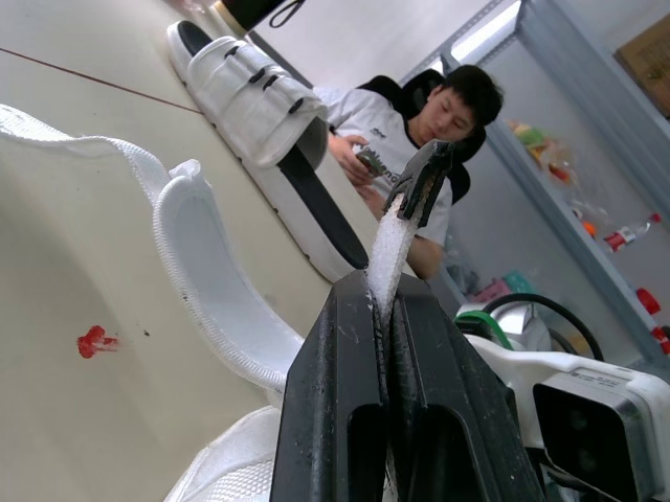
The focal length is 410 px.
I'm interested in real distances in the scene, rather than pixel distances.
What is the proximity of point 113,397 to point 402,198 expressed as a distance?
110mm

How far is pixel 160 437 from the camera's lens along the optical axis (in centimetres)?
13.3

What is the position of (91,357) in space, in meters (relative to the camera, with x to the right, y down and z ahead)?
(-0.078, 0.034, 0.129)

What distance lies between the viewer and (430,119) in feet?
3.629

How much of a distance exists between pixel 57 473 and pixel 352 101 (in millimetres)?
1144

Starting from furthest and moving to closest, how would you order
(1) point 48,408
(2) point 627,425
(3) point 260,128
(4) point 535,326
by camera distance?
(3) point 260,128 > (4) point 535,326 > (2) point 627,425 > (1) point 48,408

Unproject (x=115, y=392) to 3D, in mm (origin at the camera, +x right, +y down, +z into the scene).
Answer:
(-71, 45, 129)

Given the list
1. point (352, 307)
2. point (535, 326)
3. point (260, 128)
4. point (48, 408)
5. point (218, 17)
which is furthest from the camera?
point (218, 17)

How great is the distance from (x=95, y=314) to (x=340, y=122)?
1066 millimetres

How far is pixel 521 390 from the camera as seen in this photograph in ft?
0.605

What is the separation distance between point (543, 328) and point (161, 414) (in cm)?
22.1

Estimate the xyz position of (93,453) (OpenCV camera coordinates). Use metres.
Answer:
(-0.068, 0.056, 0.113)

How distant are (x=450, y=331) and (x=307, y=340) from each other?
0.082ft

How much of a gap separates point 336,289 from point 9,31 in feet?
0.705

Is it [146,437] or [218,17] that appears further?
[218,17]

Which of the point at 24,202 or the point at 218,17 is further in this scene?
the point at 218,17

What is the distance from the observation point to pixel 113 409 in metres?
0.125

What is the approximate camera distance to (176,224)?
101mm

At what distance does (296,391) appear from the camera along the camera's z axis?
63mm

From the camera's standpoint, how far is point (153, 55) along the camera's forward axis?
1.013ft

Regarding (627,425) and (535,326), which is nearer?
(627,425)

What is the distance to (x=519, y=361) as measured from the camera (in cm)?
18.5

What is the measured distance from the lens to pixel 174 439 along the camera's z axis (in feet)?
0.448
